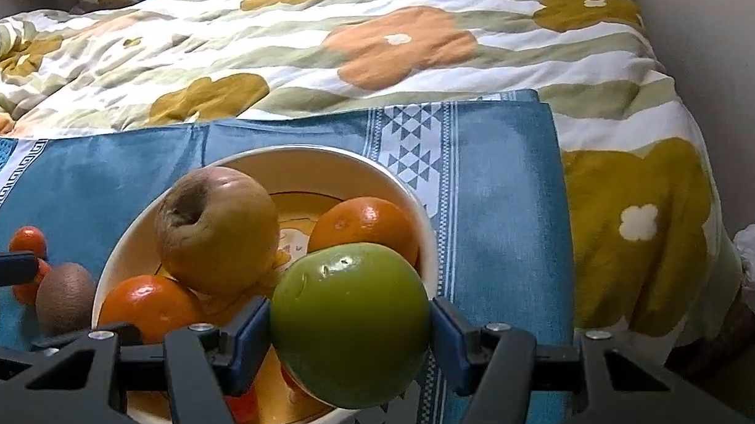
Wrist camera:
<question>If the photo is trimmed a little at a time from the bottom, which of the brown kiwi seen at 63,303 or the brownish apple seen at 218,217 gets cut off first?</question>
<answer>The brown kiwi.</answer>
<question>Pulling the brownish apple seen at 218,217 toward the side edge of the photo it's closest to: left or right?</question>
<answer>Left.</answer>
<question>Which horizontal direction in the image must a gripper holding the green apple seen at 351,306 go to deliver it to the brownish apple seen at 218,217, left or right?</question>
<answer>Left.</answer>
